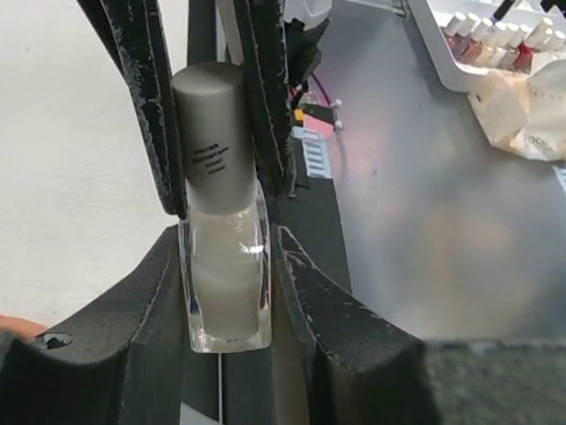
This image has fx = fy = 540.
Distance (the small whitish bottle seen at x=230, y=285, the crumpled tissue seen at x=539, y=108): 69cm
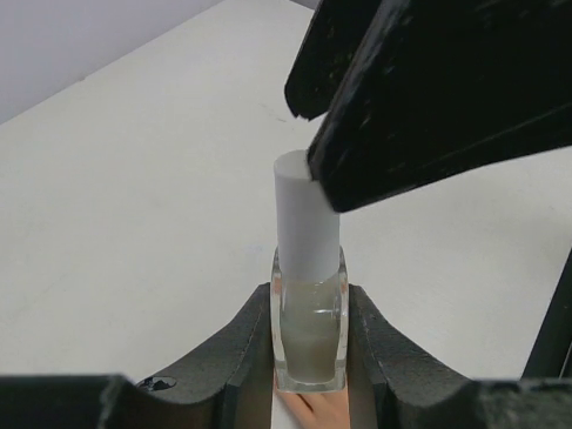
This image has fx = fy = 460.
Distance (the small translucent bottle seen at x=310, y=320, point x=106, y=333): 39cm
